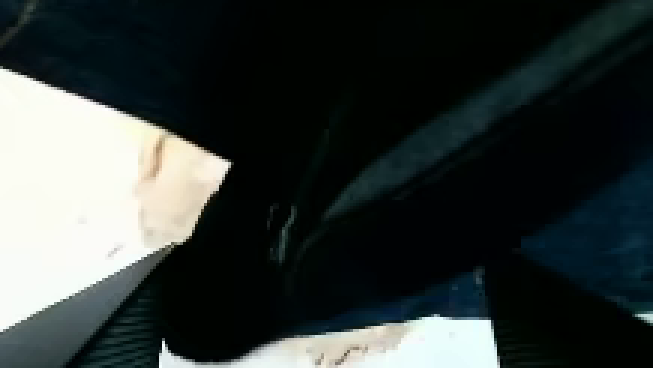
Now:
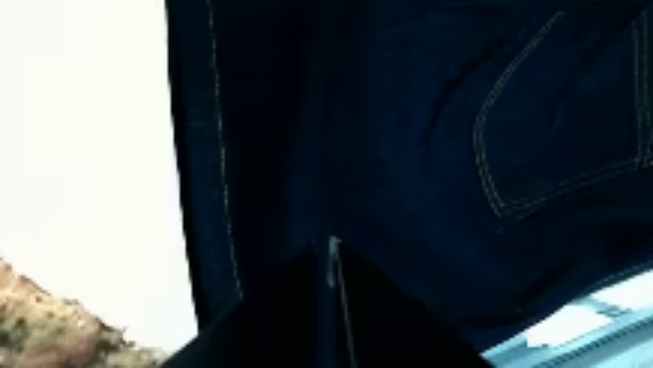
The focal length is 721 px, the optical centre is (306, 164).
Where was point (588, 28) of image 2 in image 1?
out of view
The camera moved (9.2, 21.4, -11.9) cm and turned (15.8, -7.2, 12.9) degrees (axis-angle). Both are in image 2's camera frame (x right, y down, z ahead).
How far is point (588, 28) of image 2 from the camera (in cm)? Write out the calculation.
Match in image 1: out of view, so can't triangulate
Estimated depth ≈ 38.7 cm
